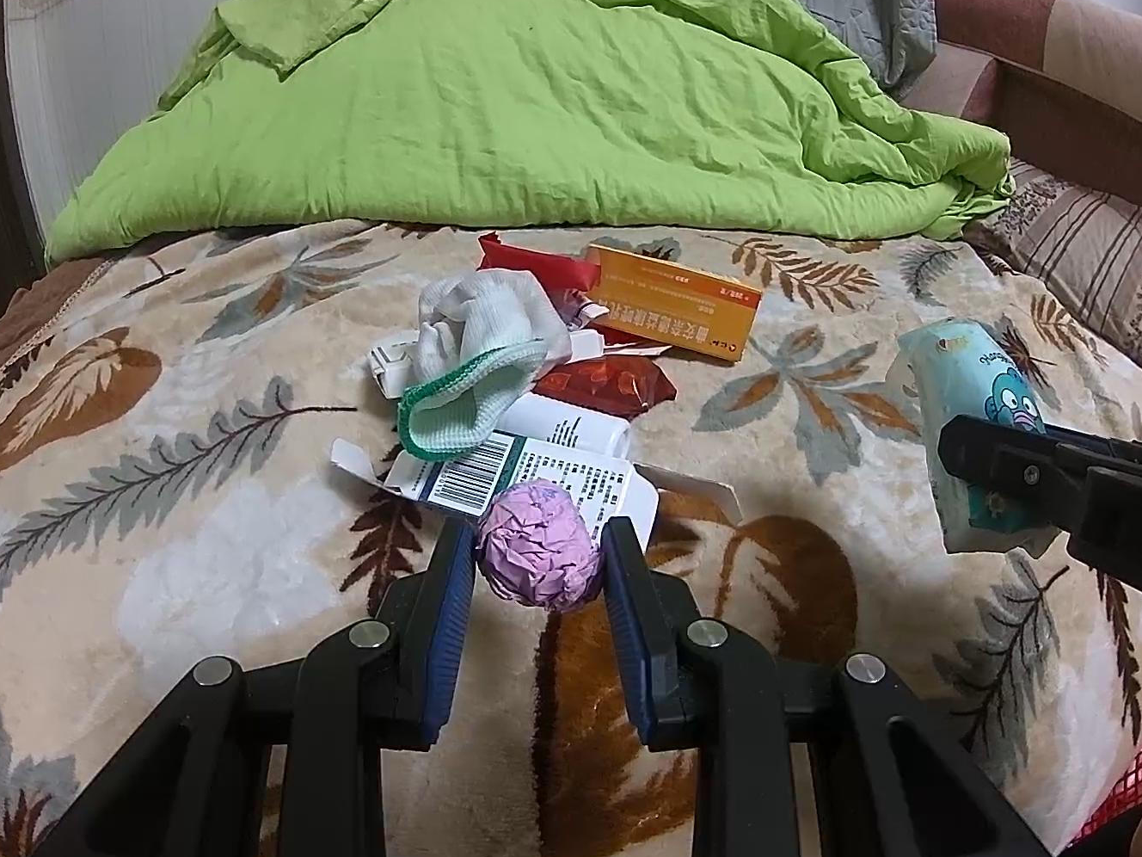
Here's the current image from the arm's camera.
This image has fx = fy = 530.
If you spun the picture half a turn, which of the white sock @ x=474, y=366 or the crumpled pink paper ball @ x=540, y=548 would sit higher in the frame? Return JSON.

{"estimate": "the crumpled pink paper ball"}

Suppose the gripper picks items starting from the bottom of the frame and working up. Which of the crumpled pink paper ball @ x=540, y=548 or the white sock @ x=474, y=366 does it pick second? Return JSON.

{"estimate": "the white sock"}

